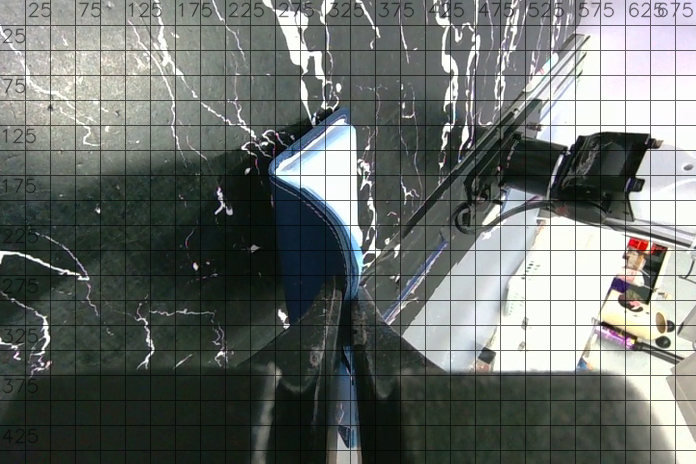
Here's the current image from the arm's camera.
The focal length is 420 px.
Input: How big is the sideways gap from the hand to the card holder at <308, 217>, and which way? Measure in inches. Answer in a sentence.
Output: The lateral move that lines the hand up with the card holder at <308, 217> is 0.5 inches left.
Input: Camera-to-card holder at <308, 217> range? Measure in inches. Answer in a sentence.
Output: Seen from the camera, the card holder at <308, 217> lies at a depth of 6.1 inches.
